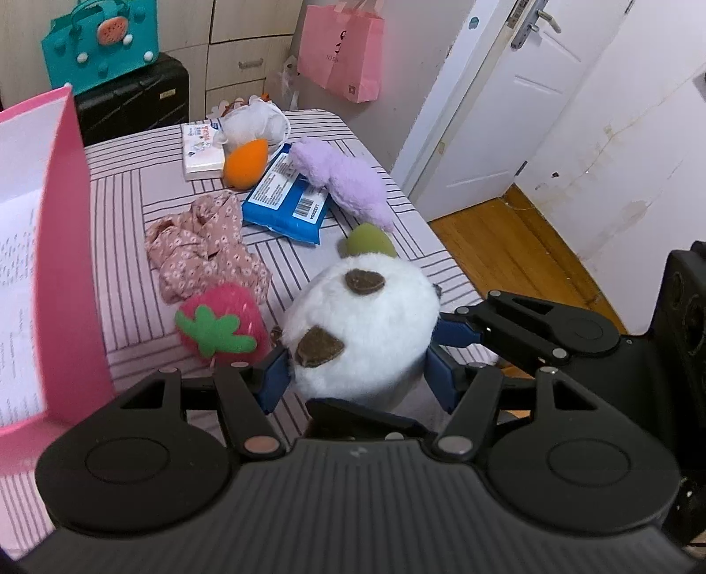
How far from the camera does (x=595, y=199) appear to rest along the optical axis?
4.144 feet

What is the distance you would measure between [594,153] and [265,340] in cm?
164.6

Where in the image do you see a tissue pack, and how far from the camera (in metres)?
[201, 149], 0.296 metres

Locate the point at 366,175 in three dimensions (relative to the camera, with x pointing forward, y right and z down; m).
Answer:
(0.302, 0.009, -0.092)

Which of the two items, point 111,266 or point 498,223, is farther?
point 498,223

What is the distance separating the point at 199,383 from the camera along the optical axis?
9.0 centimetres

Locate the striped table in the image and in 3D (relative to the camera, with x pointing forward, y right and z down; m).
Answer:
(132, 194), at (0.265, -0.221, -0.077)

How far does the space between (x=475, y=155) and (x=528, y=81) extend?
347 mm

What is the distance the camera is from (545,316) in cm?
15.8

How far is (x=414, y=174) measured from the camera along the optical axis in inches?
40.88

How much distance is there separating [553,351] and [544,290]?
147.8cm

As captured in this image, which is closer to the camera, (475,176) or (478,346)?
(478,346)

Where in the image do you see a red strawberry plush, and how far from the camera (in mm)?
(220, 326), 193 mm

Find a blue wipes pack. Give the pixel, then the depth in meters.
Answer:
(287,198), 0.297 meters

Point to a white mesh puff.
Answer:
(256, 121)

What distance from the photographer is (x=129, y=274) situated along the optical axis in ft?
0.737

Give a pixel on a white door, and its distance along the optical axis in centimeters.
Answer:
[498,102], 86.7 centimeters

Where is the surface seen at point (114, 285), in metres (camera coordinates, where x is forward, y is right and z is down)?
(0.214, -0.195, 0.010)

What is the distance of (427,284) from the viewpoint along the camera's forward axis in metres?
0.148

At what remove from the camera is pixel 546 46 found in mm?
715

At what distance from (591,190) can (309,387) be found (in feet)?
5.518

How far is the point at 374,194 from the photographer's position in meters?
0.293

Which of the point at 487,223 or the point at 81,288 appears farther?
the point at 487,223
